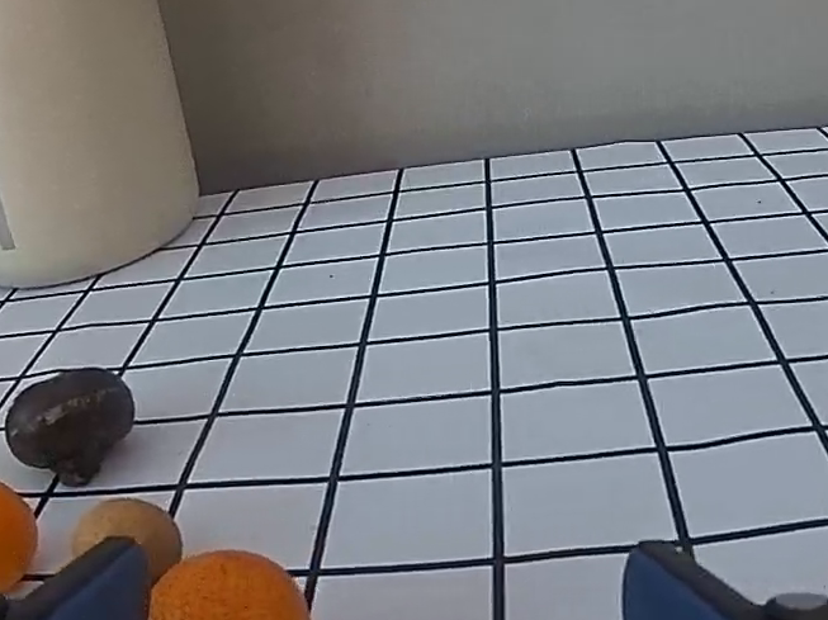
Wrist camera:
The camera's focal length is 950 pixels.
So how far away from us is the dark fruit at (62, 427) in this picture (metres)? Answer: 0.270
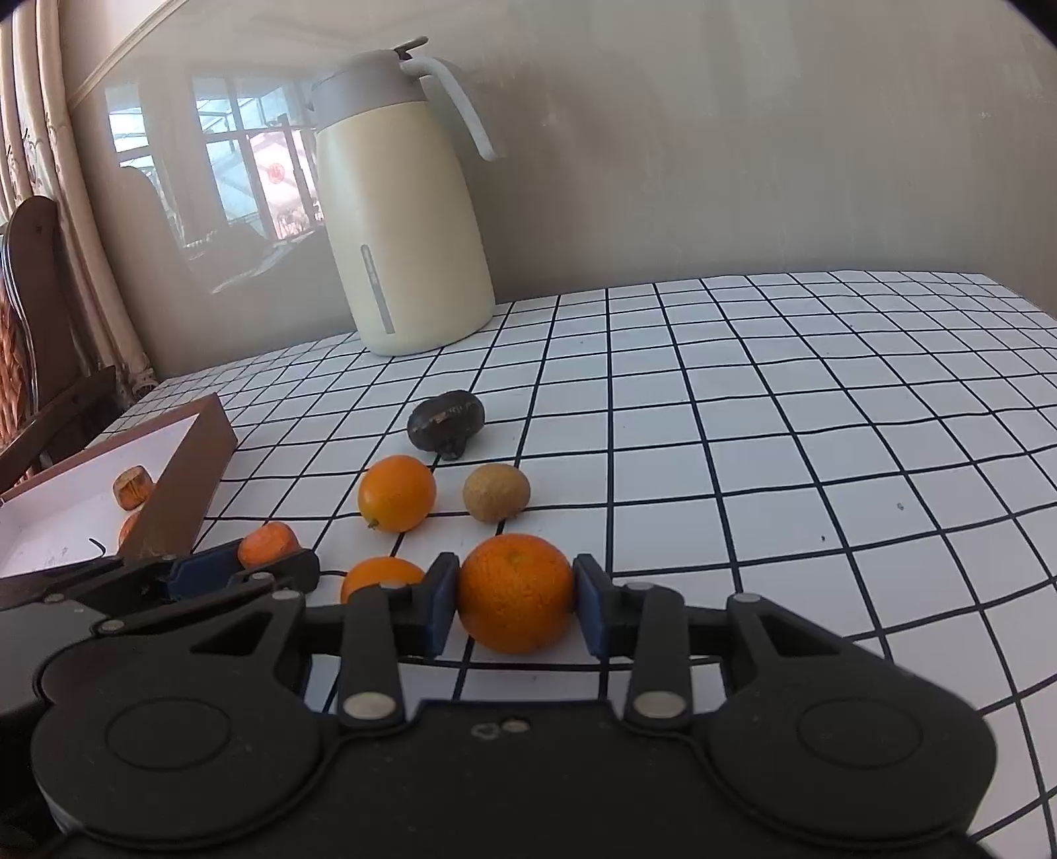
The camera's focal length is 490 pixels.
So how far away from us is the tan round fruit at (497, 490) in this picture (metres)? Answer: 0.199
